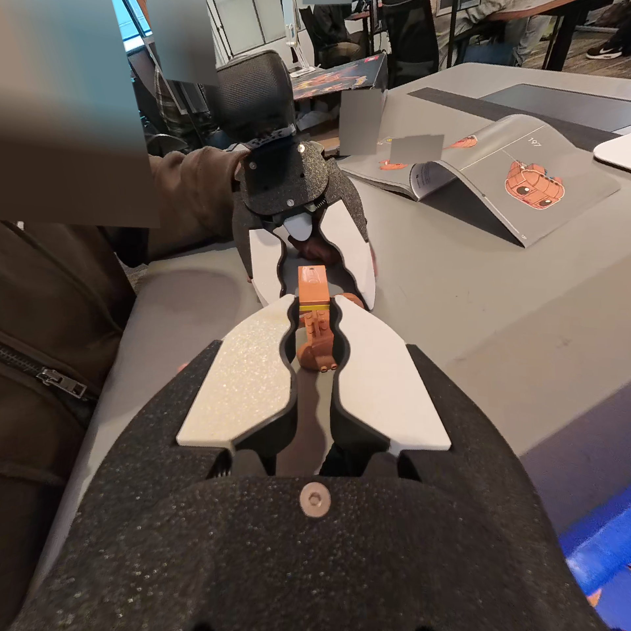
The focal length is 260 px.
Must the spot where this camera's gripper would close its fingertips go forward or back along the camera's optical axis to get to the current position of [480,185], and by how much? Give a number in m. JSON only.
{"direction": "forward", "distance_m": 0.108}

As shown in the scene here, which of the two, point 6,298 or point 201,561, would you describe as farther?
point 6,298

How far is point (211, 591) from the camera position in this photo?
39mm

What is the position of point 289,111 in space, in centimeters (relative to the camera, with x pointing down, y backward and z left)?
(-11.3, -14.7, 1.5)

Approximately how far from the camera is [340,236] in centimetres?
21.6

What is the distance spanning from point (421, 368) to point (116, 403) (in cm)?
26.3

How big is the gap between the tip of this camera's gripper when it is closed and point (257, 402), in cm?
8.0

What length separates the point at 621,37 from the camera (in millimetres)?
2507

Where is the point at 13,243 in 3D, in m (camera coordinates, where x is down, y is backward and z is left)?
(-0.058, -0.213, 0.243)

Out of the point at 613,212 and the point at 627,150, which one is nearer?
the point at 613,212

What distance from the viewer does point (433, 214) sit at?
29.9cm

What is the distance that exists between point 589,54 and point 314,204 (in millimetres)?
4673

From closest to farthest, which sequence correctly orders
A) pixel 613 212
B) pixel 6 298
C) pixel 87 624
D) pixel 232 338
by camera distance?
pixel 87 624 < pixel 232 338 < pixel 6 298 < pixel 613 212

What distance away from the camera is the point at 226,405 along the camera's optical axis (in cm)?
7.2

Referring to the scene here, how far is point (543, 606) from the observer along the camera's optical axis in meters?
0.039

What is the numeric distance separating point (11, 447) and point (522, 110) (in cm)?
70.1

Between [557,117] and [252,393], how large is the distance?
55.6 centimetres

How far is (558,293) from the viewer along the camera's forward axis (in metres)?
0.199

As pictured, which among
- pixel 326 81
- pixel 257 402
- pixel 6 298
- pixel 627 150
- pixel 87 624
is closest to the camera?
pixel 87 624

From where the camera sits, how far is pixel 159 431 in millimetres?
65

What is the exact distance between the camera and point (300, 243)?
27.3 cm

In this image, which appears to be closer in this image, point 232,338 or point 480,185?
point 232,338

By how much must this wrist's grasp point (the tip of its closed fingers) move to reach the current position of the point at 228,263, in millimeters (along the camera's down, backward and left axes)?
(-57, -190, 110)

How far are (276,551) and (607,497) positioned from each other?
172 mm

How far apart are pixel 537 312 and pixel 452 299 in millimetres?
56

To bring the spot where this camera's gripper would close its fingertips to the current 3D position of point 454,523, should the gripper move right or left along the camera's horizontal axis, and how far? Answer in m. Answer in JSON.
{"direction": "right", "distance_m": 0.025}

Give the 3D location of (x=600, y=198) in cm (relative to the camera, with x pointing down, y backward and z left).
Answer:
(-11.1, -25.0, -27.0)
